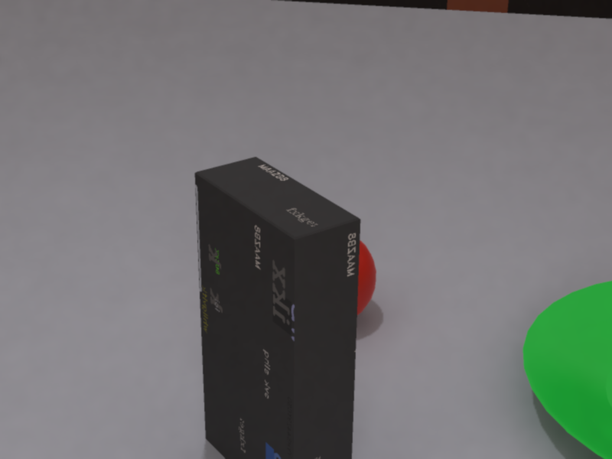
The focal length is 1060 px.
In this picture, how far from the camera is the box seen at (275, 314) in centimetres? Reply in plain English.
Roughly 50.8 centimeters.
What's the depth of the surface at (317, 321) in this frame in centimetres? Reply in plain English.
Roughly 50.3 centimeters.
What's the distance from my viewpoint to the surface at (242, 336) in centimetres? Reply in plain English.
That's 54.2 centimeters.
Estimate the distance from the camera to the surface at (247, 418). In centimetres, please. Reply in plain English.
About 56.3 centimeters.
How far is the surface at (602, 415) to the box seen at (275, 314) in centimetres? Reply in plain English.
They're about 23.6 centimeters apart.
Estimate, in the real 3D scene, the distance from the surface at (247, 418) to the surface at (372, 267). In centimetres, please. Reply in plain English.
Just about 18.5 centimeters.
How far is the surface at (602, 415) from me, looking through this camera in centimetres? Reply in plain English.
It's about 62.8 centimeters away.
